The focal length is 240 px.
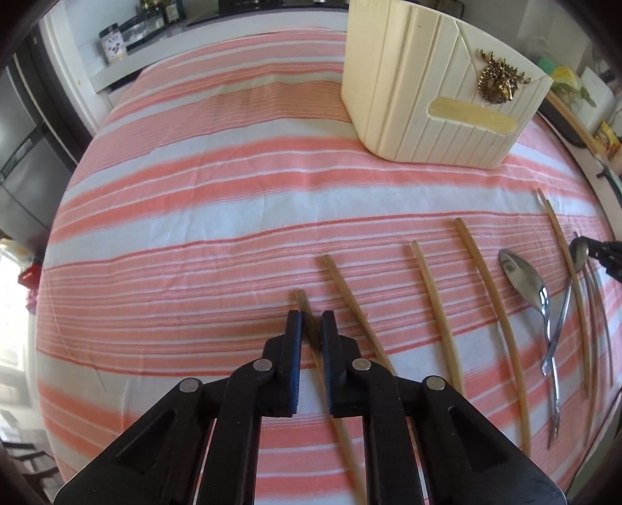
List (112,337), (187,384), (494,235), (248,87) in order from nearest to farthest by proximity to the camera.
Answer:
(187,384)
(112,337)
(494,235)
(248,87)

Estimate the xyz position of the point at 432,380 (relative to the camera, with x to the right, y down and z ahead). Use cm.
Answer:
(4.3, 4.3, 6.7)

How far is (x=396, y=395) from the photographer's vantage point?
0.204 feet

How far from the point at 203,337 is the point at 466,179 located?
0.227 m

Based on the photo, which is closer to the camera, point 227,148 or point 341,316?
point 341,316

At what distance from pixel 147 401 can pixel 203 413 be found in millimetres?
78

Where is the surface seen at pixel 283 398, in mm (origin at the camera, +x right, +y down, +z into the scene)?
(-8, 46, 67)

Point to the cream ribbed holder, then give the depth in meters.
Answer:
(435,97), 0.112 meters

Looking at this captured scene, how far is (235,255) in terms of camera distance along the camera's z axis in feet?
0.446

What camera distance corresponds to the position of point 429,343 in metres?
0.117

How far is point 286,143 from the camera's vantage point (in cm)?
17.1

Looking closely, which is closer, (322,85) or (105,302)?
(105,302)

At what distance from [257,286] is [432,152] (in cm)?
16.1

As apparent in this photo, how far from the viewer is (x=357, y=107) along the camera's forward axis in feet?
0.554

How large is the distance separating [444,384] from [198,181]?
0.611ft

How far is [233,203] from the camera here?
0.150 meters

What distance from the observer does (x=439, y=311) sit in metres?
0.122

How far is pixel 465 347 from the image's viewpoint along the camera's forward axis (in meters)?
0.115
